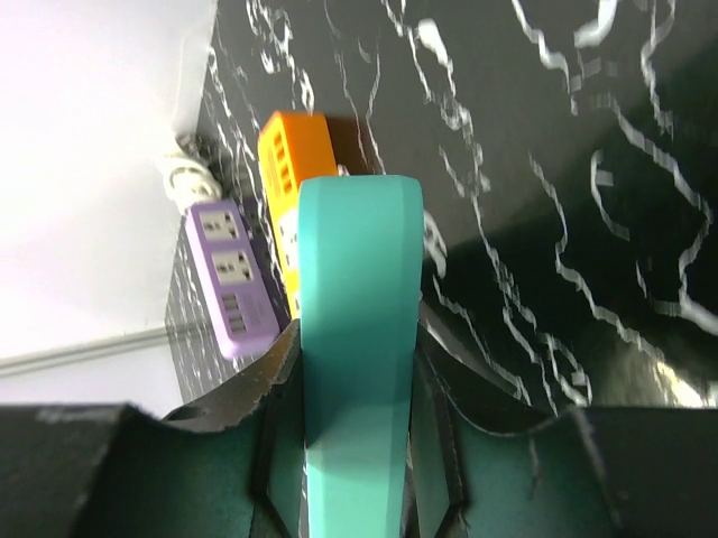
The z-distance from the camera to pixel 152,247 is 75 centimeters.
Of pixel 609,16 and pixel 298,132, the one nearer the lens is pixel 609,16.
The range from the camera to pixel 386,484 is 13 centimeters.
